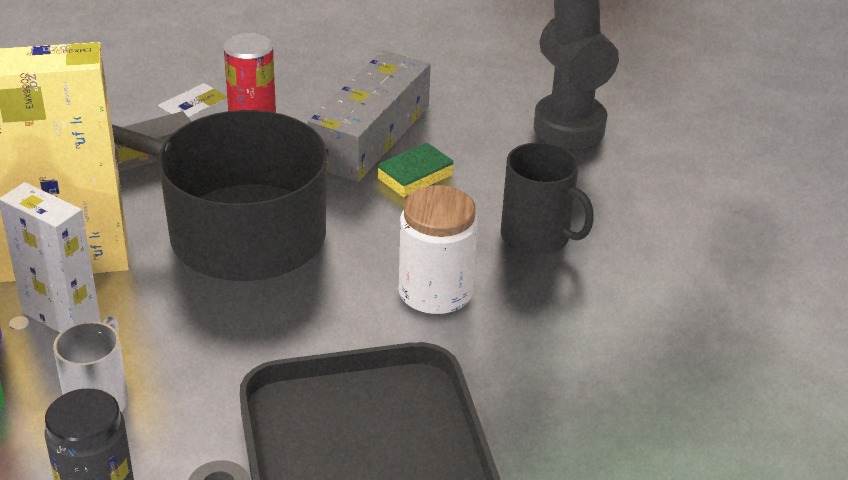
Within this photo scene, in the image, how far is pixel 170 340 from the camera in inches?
56.82

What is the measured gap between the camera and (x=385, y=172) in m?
1.678

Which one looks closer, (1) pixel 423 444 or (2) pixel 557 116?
(1) pixel 423 444

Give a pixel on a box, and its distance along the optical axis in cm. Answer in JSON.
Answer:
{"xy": [372, 113], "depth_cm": 169.2}

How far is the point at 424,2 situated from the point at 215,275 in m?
0.751

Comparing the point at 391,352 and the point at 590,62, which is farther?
the point at 590,62

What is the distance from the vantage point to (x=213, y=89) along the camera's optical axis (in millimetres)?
1860

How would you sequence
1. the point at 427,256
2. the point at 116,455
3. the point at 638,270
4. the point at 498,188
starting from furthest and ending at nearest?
the point at 498,188 → the point at 638,270 → the point at 427,256 → the point at 116,455

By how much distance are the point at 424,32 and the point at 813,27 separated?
0.629 meters

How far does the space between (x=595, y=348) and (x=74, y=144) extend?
0.624 meters

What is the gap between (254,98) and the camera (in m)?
1.743

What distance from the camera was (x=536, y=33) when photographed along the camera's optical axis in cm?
202.3

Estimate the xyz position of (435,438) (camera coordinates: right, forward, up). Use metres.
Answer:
(0.012, 1.336, -0.207)

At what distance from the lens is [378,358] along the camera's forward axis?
140.6 cm

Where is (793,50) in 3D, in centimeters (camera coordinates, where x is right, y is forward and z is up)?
(57.8, 200.8, 29.6)

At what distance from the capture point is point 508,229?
5.204ft

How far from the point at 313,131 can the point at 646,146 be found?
0.490 m

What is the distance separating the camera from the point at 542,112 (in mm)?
1777
